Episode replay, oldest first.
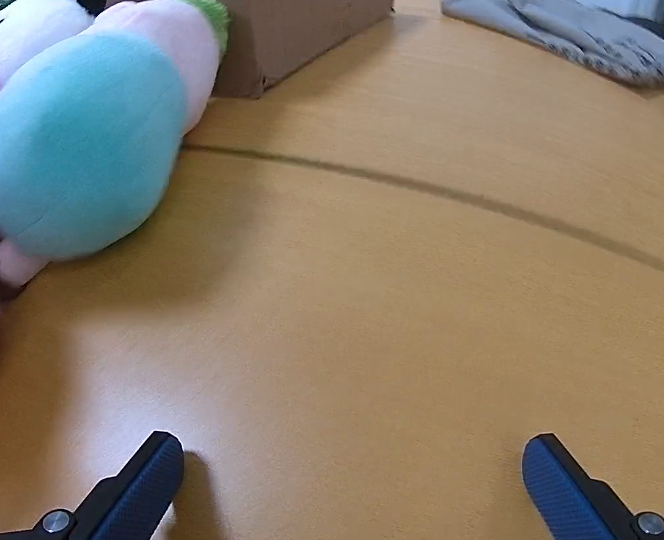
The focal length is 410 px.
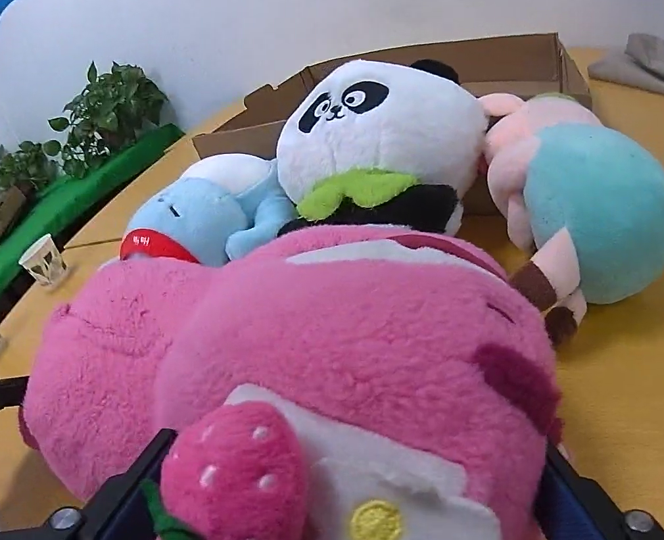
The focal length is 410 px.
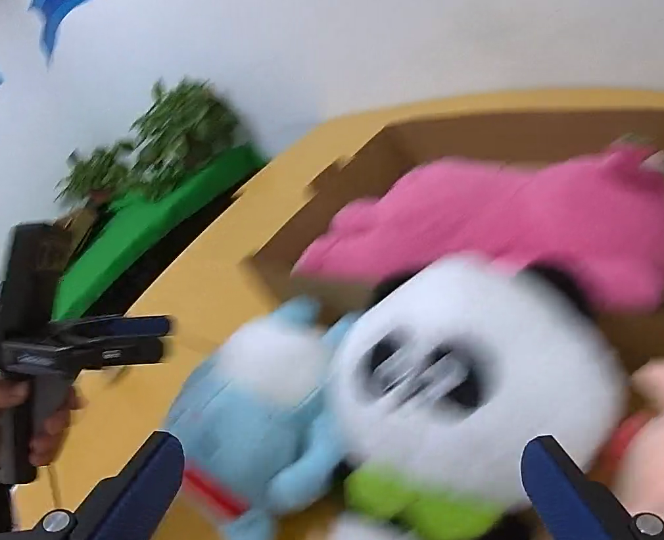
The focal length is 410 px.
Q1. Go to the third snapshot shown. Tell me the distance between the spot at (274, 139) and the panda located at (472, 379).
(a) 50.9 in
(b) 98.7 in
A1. a

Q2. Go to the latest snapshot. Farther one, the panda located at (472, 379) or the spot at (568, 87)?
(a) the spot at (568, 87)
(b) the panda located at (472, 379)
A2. a

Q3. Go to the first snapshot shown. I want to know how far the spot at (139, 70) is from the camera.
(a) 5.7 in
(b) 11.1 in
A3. a

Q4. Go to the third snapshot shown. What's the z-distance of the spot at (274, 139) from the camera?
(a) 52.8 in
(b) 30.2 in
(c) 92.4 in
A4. a

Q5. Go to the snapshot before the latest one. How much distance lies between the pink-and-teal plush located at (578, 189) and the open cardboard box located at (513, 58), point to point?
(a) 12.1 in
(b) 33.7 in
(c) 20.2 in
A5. c

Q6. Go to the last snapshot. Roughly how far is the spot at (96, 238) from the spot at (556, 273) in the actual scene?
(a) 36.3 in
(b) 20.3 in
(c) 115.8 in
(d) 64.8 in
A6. d

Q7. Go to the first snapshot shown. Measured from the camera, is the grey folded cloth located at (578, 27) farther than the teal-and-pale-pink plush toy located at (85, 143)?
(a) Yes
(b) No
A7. a

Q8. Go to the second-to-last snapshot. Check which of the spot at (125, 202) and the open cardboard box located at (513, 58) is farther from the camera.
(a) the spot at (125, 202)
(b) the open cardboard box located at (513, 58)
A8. a

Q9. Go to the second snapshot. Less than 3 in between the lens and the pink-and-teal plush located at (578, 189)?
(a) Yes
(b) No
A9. b

